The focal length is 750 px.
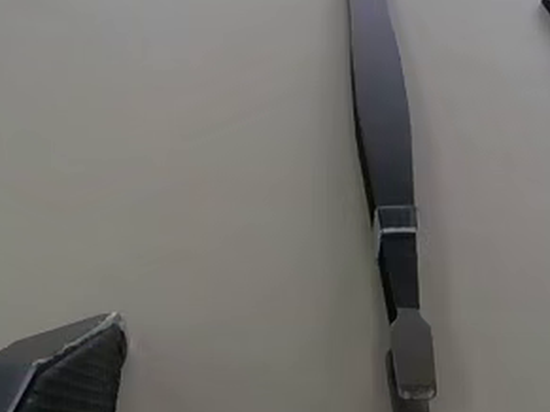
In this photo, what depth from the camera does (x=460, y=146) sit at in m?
0.14

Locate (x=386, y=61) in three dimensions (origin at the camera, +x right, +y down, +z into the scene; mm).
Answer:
(21, -27, 144)

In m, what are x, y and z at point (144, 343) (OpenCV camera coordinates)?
(-0.018, 0.019, 0.106)

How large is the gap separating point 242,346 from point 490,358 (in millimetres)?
35

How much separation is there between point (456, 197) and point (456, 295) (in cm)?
2.1

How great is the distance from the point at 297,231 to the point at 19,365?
0.181ft

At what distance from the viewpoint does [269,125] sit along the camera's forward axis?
13.7 cm

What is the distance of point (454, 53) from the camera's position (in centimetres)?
15.3

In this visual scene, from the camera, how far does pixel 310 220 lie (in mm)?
121

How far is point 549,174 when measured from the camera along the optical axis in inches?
5.15

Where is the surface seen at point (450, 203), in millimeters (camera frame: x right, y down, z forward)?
(30, 0, 124)

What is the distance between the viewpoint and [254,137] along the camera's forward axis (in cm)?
13.5

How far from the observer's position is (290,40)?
0.15m

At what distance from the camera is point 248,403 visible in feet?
0.33

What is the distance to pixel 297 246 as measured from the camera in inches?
4.63

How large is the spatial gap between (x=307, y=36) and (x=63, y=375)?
0.10 meters

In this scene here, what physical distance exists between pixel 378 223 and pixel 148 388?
0.04 metres
